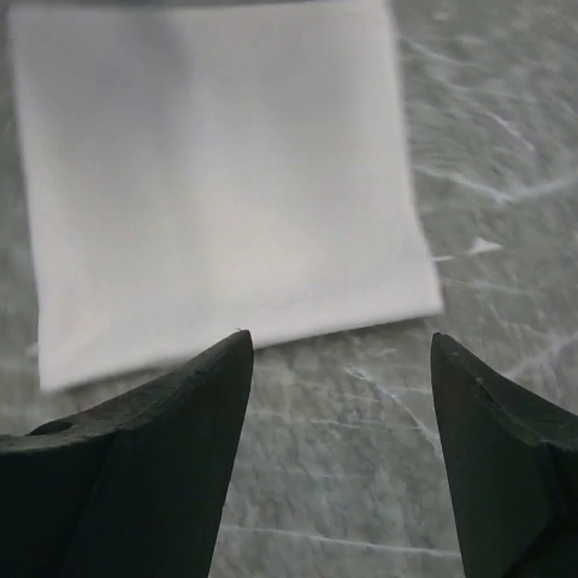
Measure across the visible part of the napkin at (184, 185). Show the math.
Actual size ≈ 25.6 cm
Endpoints: (28, 199), (408, 166)
Apparent size = √((408 - 28)² + (199 - 166)²) = 381 px
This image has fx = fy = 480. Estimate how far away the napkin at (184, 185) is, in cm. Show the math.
Depth = focal length · actual size / apparent size = 480 · 25.6 / 381 = 32.3 cm
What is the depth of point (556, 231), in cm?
34.7
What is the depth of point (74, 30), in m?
0.32
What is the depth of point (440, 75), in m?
0.35
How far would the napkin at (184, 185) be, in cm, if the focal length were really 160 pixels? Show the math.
Depth = focal length · actual size / apparent size = 160 · 25.6 / 381 = 10.8 cm
